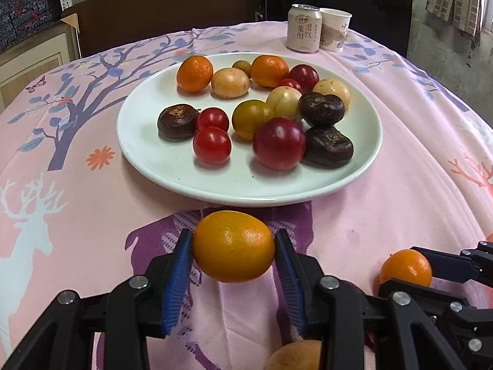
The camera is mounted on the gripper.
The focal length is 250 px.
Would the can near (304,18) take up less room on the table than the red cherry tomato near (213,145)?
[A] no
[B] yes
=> A
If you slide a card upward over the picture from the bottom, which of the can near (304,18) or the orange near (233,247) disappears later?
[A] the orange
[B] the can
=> B
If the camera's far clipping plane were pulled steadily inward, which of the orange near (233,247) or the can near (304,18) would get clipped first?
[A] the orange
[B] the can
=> B
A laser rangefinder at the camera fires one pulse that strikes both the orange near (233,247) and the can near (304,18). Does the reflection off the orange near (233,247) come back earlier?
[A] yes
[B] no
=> A
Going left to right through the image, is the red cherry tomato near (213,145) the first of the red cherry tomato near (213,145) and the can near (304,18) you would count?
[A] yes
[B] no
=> A
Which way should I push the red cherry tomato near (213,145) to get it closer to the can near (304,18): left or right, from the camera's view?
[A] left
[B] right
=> B
